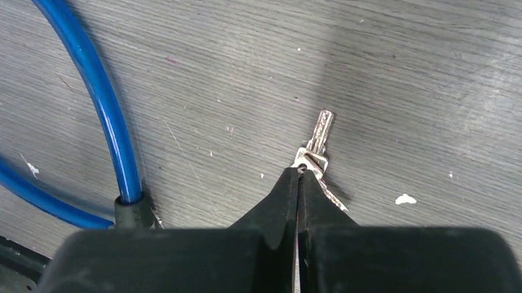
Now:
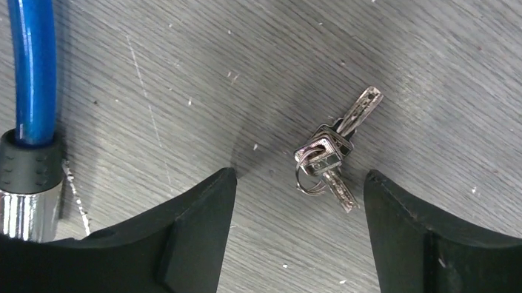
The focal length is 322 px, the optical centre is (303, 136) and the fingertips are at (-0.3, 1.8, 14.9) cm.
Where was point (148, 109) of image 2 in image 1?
[189, 164]
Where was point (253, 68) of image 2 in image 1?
[240, 120]
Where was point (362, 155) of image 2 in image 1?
[340, 164]
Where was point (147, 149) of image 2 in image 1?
[196, 192]
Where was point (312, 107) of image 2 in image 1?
[288, 137]
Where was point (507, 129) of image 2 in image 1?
[454, 114]
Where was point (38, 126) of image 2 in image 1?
[131, 191]
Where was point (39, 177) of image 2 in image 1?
[137, 222]
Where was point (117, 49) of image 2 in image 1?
[162, 131]
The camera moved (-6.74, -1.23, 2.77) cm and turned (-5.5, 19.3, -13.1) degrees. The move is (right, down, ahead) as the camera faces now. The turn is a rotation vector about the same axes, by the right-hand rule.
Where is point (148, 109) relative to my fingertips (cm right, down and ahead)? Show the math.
Match in image 1: (189, 164)
Lens distortion: small
With the camera's turn undone = (189, 164) rotated by (5.5, -19.3, 13.1) degrees = (44, 89)
Shift in x = 44 − 148 = -104 px
Pixels from centre = 44 − 303 = -259 px
Depth = (focal length × move right − pixels from centre × move ahead) / shift = (322 × (-6.74) − (-259) × 2.77) / (-104) = (-2170.28 − (-717.43)) / (-104) = -1452.85 / (-104) = 14.0 cm
Right of the camera = (x − centre x) × depth / focal length = (148 − 303) × 14.0 / 322 = -6.7 cm
Down from the camera = (y − centre y) × depth / focal length = (109 − 136) × 14.0 / 322 = -1.2 cm
Offset = (right, down, depth) − fingertips = (-6.7, -1.2, 14.0) − (-0.3, 1.8, 14.9) = (-6.4, -3.0, -0.9) cm
Between the fingers? no
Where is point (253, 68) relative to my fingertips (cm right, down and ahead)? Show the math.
Match in image 1: (240, 120)
Lens distortion: small
With the camera's turn undone = (240, 120) rotated by (5.5, -19.3, 13.1) degrees = (124, 55)
Shift in x = 124 − 253 = -129 px
Pixels from centre = 124 − 303 = -179 px
Depth = (focal length × move right − pixels from centre × move ahead) / shift = (322 × (-6.74) − (-179) × 2.77) / (-129) = (-2170.28 − (-495.83)) / (-129) = -1674.45 / (-129) = 13.0 cm
Right of the camera = (x − centre x) × depth / focal length = (253 − 303) × 13.0 / 322 = -2.0 cm
Down from the camera = (y − centre y) × depth / focal length = (68 − 136) × 13.0 / 322 = -2.7 cm
Offset = (right, down, depth) − fingertips = (-2.0, -2.7, 13.0) − (-0.3, 1.8, 14.9) = (-1.7, -4.5, -1.9) cm
Between the fingers? no
